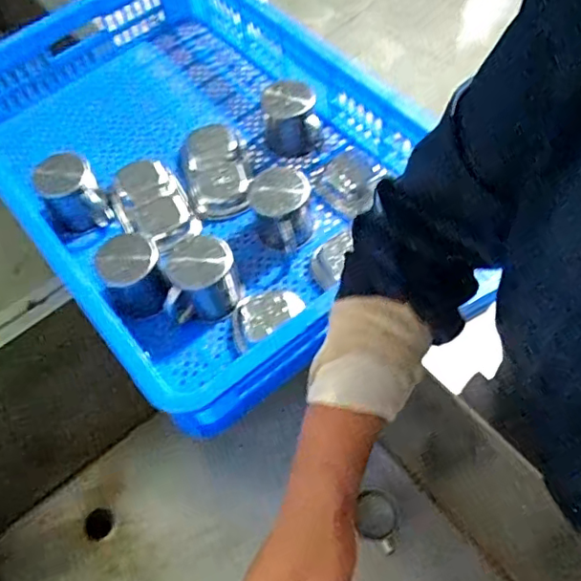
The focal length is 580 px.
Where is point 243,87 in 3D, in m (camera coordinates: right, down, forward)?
(-0.066, -0.285, 0.814)

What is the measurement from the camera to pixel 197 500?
942mm

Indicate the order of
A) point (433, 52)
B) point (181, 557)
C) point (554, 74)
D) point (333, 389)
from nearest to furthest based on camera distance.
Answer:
point (554, 74) < point (333, 389) < point (181, 557) < point (433, 52)

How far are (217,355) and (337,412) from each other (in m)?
0.265

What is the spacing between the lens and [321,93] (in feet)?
2.359

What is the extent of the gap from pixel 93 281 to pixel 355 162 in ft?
1.097

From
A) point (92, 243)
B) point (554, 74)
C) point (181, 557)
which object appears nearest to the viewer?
point (554, 74)

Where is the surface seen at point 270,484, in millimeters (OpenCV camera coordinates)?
(-32, 319, 957)

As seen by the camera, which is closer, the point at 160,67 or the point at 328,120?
the point at 328,120

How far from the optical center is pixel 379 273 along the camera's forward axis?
0.412 m

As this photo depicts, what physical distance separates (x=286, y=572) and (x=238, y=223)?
17.46 inches

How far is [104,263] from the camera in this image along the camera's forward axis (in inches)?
23.46

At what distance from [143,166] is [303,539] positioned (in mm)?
539

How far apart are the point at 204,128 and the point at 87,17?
234 millimetres

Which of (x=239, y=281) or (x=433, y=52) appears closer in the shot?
(x=239, y=281)

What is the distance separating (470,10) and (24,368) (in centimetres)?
187.1

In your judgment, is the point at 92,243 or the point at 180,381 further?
the point at 92,243

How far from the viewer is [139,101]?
83.0cm

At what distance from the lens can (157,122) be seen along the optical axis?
2.608 ft

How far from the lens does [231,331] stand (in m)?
0.627

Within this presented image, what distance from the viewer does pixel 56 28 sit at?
30.64 inches

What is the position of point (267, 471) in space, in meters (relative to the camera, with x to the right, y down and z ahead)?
(-0.039, 0.301, 0.965)

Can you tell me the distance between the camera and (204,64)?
0.846 m
